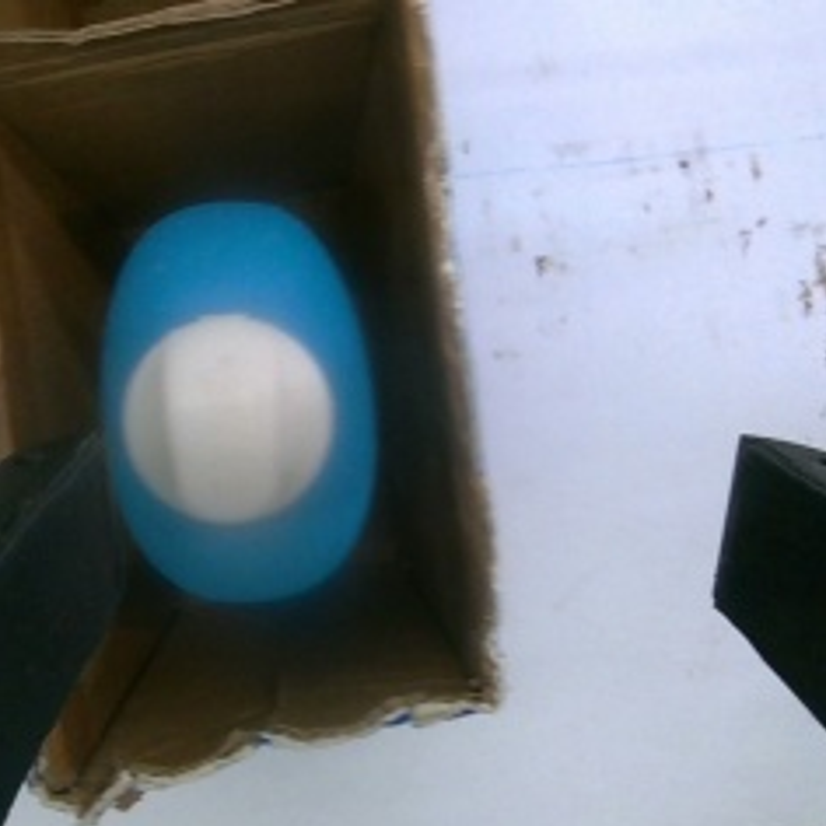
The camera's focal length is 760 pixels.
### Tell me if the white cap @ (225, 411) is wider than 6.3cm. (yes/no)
No

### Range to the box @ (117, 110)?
~19cm

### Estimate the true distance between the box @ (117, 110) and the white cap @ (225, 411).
~12cm

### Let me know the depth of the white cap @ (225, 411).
~11cm

